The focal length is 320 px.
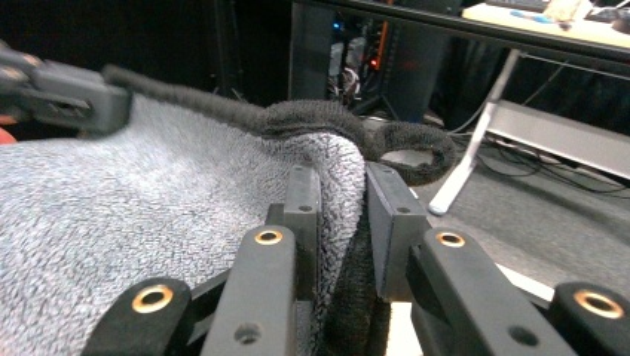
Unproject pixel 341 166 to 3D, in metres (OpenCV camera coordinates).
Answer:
(0.008, -0.003, 0.096)

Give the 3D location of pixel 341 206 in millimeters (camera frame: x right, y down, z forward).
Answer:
(8, 8, 92)

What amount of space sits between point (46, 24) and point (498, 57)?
69.59 inches

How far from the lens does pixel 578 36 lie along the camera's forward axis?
74.6cm

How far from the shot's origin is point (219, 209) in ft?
0.420

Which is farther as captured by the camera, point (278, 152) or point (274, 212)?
point (278, 152)

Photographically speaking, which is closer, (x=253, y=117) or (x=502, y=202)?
(x=253, y=117)

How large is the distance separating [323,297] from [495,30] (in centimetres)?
86.8

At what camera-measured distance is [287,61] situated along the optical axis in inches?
55.46

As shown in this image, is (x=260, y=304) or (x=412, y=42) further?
(x=412, y=42)

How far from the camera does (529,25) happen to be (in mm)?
788

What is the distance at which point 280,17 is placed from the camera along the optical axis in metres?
1.295

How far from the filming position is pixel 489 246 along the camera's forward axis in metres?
1.186

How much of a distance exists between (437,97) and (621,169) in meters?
0.913

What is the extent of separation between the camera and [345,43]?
1.627 meters

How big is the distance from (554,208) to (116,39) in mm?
1824

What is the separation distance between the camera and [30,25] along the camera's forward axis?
0.901 metres

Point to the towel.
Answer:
(149, 193)
